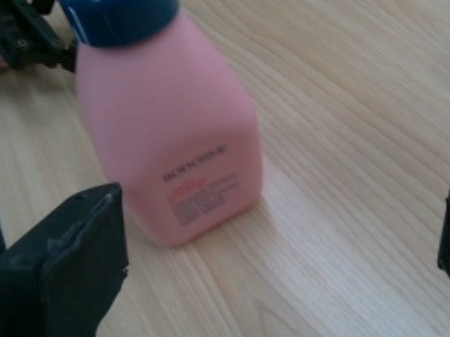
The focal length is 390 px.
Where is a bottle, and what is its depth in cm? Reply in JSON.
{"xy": [165, 101], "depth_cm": 13.8}
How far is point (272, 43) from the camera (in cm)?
30.0
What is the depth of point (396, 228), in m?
0.20
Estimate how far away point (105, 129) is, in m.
0.14
